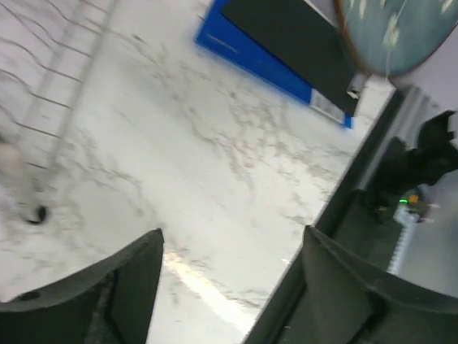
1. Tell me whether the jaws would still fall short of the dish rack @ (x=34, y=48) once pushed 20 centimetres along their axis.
Yes.
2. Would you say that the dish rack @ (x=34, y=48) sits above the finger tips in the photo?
Yes.
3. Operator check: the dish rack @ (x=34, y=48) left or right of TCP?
Left.
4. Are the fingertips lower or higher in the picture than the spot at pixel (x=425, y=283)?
Higher.
